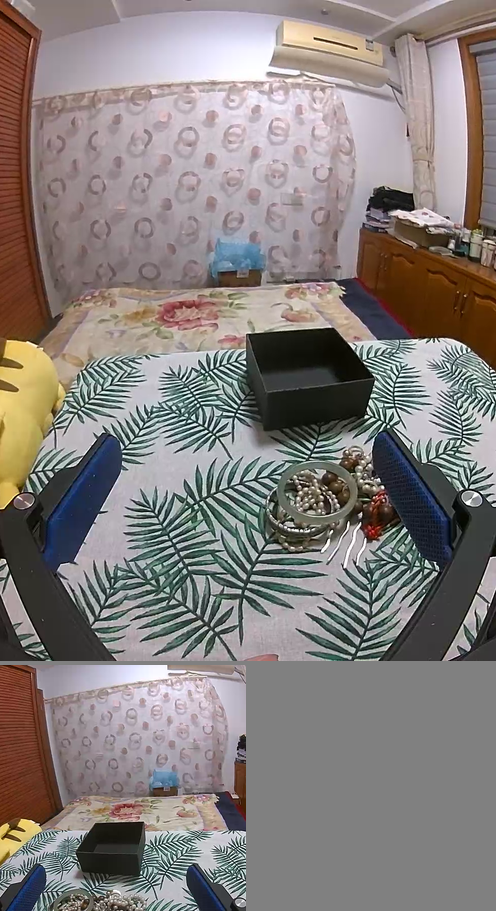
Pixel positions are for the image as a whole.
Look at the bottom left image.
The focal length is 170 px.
1. What depth does the camera see the surface at x=223, y=908 at, in m? Leave out the unit.
0.06
2. What depth does the camera see the surface at x=211, y=722 at, in m? Leave out the unit.
1.89
3. What depth does the camera see the surface at x=37, y=853 at, in m? Leave out the unit.
0.43
4. What depth does the camera see the surface at x=55, y=766 at, in m? Leave out the unit.
2.44
